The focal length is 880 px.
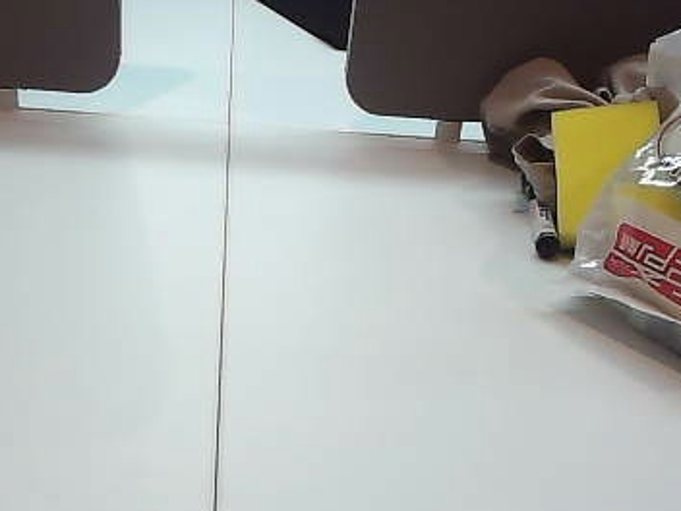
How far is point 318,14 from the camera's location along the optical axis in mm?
1285

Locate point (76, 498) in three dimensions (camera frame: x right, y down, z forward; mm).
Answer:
(-103, 95, 337)

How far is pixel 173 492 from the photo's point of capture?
1.137 ft

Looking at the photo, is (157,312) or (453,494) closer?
(453,494)

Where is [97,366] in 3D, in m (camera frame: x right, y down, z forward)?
(-0.118, 0.054, 0.420)

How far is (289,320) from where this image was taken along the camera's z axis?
48.5 centimetres

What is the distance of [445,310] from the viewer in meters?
0.517

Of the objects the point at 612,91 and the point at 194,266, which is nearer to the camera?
the point at 194,266

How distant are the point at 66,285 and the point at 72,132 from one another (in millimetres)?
278

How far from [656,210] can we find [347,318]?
0.178 m

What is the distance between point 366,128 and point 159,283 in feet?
1.217

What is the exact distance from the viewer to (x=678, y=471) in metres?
0.404

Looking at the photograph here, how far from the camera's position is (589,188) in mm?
606

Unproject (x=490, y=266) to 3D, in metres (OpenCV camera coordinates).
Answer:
(0.097, 0.007, 0.581)

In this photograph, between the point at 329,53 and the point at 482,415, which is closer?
the point at 482,415

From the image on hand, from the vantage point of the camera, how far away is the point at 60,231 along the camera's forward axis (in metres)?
0.554

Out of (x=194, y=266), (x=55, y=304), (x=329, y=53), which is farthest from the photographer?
(x=329, y=53)

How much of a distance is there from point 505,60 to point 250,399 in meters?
0.474

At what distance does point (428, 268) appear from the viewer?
1.858 ft

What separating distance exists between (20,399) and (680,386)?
1.086 ft

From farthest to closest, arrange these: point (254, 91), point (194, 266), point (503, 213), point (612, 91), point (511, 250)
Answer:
point (254, 91), point (612, 91), point (503, 213), point (511, 250), point (194, 266)

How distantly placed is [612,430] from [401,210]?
0.876ft

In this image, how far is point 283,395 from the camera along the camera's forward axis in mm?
417
